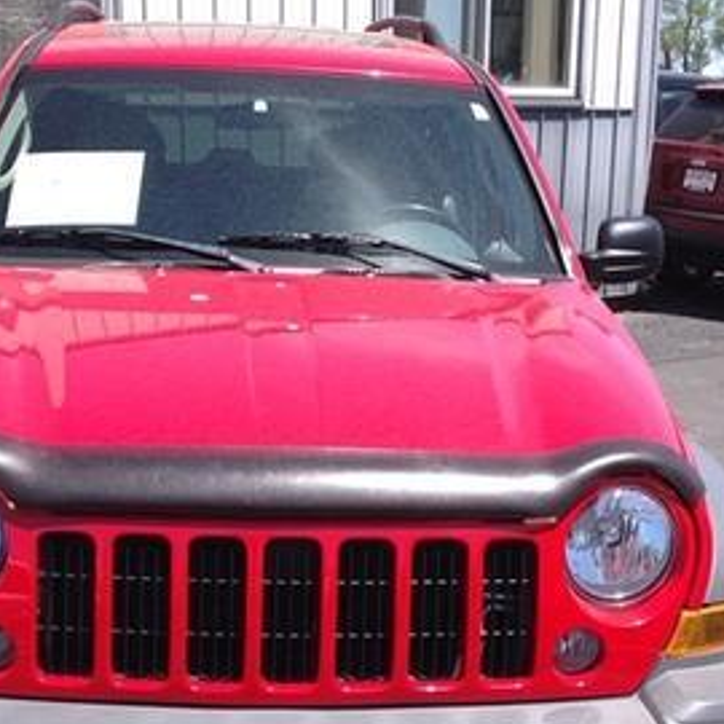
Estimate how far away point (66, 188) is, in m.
3.811
